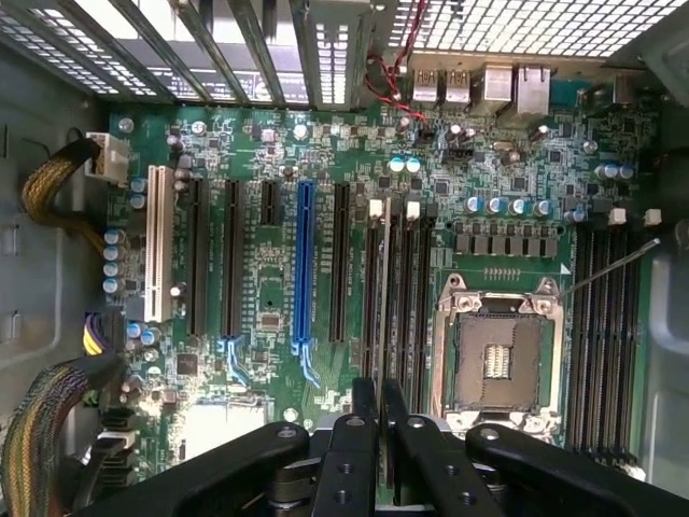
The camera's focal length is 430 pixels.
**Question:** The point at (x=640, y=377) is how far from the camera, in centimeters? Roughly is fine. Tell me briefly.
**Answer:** From the viewpoint of this photo, the point at (x=640, y=377) is 25 centimeters away.

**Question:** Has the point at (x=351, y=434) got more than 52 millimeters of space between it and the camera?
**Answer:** Yes

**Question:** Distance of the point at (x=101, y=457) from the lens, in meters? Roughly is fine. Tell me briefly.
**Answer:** Measured from the camera, the point at (x=101, y=457) is 0.22 meters away.

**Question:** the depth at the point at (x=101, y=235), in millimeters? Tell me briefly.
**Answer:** Along the camera's viewing axis, the point at (x=101, y=235) is 240 millimeters out.

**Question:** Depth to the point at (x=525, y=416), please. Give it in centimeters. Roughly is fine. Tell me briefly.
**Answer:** The range from the camera to the point at (x=525, y=416) is 25 centimeters.

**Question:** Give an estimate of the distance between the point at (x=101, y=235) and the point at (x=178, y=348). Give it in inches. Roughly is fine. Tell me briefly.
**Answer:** The point at (x=178, y=348) lies at a distance from the point at (x=101, y=235) of about 3 inches.

